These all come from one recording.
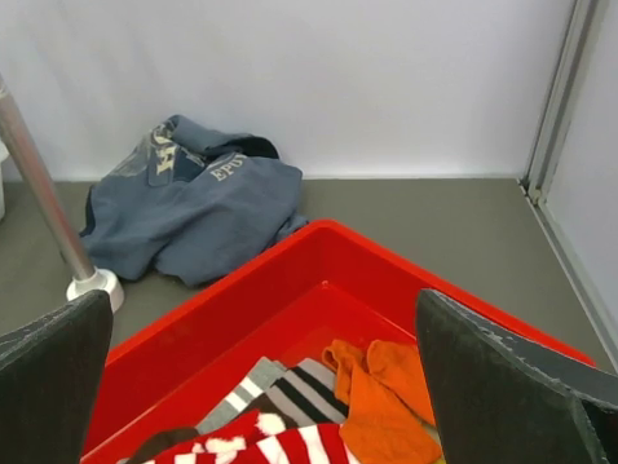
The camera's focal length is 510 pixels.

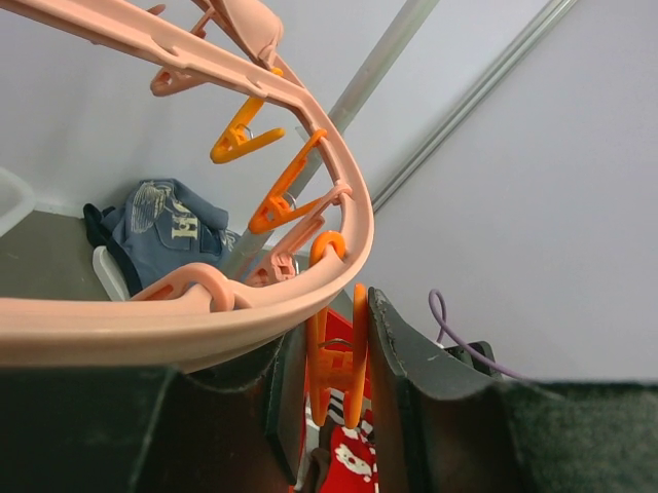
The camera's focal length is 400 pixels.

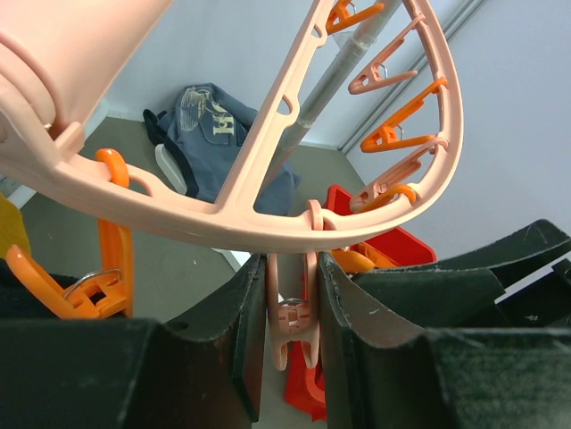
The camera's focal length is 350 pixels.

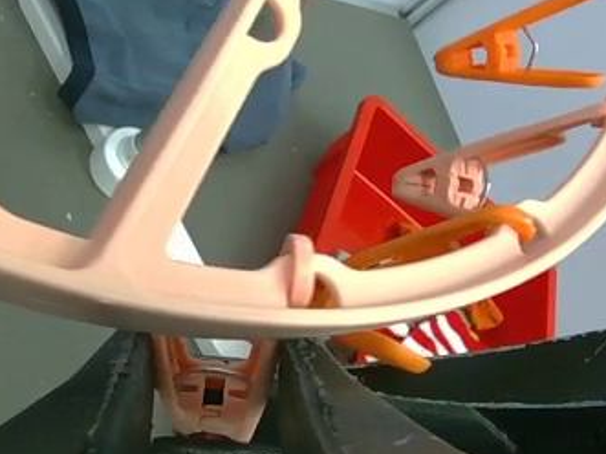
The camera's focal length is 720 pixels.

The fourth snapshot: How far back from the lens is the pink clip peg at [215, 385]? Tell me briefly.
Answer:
The pink clip peg at [215, 385] sits about 13.4 cm away.
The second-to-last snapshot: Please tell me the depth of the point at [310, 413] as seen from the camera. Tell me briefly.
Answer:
Around 45.1 cm.
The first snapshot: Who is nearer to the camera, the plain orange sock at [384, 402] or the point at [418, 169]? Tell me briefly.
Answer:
The plain orange sock at [384, 402] is nearer the lens.
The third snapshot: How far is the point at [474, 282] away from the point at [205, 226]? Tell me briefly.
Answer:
Somewhere around 14.3 cm.
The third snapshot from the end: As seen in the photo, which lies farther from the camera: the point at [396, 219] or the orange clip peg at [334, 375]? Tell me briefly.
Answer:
My answer is the point at [396, 219].
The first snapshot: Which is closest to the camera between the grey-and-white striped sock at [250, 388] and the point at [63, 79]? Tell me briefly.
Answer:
The grey-and-white striped sock at [250, 388] is closer to the camera.
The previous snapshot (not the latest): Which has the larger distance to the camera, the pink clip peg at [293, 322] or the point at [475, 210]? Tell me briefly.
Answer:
The point at [475, 210] is further.
